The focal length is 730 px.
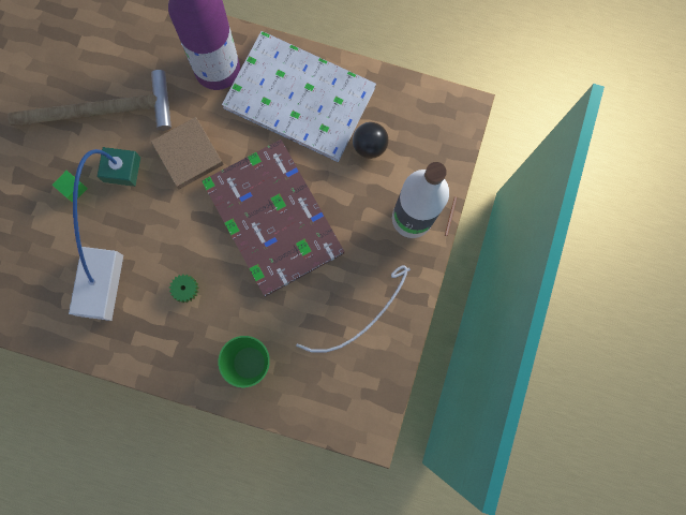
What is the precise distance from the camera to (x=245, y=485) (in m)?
1.857

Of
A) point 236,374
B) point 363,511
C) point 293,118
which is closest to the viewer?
point 236,374

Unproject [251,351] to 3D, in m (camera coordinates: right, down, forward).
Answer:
(-0.164, 0.167, 1.311)

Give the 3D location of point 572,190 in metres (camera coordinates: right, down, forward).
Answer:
(0.389, -0.113, 1.243)

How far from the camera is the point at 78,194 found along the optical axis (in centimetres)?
134.7

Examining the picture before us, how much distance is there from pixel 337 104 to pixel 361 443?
2.039 ft

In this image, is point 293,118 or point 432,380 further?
point 432,380

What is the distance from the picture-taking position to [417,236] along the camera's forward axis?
52.99 inches

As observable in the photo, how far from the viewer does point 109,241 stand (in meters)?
1.343

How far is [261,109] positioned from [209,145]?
0.385 feet

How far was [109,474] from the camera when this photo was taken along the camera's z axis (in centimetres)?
185.4

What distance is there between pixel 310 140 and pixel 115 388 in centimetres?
92.9

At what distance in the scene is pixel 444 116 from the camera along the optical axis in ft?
4.587

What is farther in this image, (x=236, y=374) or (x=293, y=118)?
(x=293, y=118)

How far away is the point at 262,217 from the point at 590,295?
1036 millimetres

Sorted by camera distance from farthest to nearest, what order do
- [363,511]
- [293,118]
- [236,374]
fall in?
[363,511]
[293,118]
[236,374]

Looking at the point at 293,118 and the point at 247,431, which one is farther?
the point at 247,431

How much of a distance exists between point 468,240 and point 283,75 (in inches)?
31.59

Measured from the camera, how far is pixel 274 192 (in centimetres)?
134.3

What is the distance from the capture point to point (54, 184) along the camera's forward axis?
4.334 ft

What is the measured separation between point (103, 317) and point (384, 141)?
58.4 centimetres

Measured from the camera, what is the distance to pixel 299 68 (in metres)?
1.389

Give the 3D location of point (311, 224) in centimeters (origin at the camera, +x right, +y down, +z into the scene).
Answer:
(-5.7, -5.9, 133.4)
